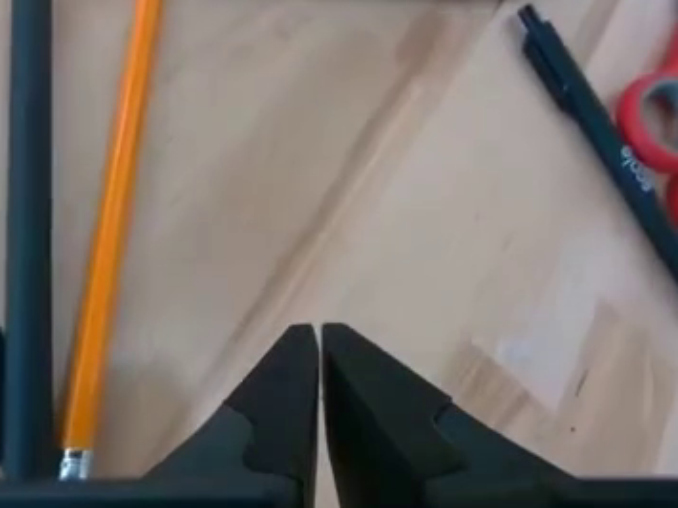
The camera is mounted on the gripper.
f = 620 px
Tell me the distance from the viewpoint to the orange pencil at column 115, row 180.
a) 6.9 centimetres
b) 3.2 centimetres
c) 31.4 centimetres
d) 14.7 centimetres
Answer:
d) 14.7 centimetres
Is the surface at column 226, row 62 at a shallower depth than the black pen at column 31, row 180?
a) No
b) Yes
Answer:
a) No
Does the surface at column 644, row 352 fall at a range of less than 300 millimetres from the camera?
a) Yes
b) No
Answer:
a) Yes
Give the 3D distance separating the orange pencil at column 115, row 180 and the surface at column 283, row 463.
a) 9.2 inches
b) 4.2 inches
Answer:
b) 4.2 inches
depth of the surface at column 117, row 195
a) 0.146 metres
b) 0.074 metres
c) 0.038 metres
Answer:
a) 0.146 metres
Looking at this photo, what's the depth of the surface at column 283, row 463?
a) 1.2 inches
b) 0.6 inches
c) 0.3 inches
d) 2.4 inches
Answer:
d) 2.4 inches
